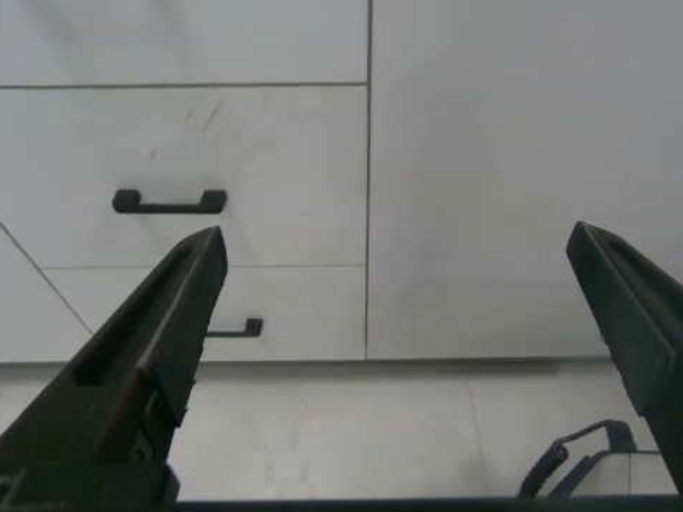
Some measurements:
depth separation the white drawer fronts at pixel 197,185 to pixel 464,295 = 13.0 centimeters
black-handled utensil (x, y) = Can't see any black-handled utensil
